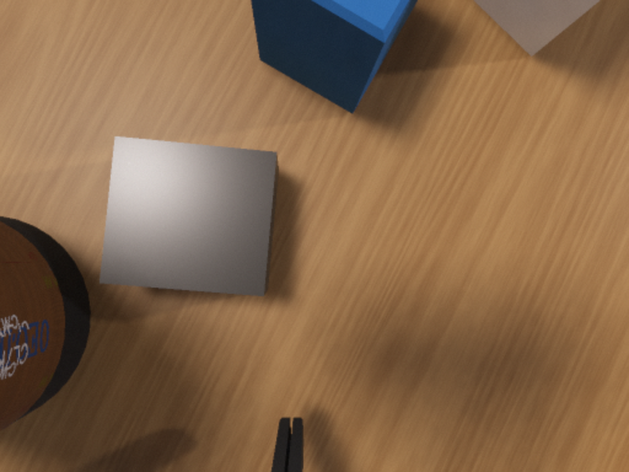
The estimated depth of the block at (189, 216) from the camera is 11.0 cm.
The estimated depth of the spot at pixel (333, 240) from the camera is 13.4 cm.
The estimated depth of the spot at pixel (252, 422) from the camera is 13.1 cm.
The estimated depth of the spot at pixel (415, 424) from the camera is 13.3 cm.
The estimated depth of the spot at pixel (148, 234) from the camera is 11.0 cm.
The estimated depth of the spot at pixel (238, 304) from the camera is 13.2 cm.
